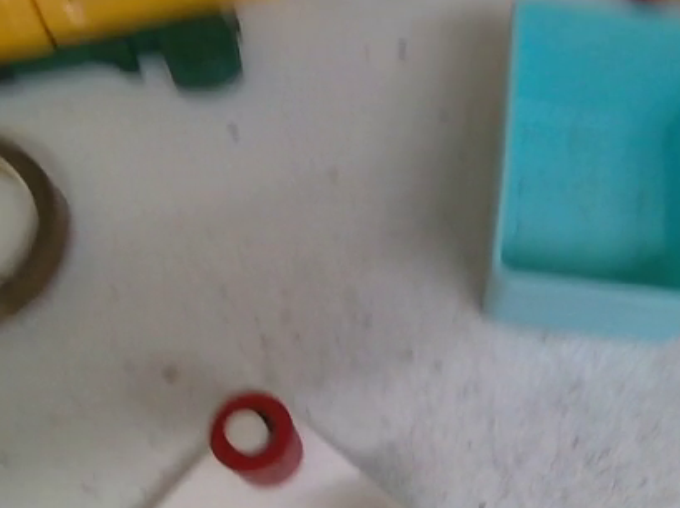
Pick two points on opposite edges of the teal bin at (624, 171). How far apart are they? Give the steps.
Physical size ≈ 15.1 cm
Edge pixels: (617, 335), (650, 10)
Size in the image = √((650 - 617)² + (335 - 10)²) = 327 px
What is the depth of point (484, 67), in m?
0.37
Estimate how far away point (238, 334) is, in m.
0.31
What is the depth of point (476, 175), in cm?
34.4
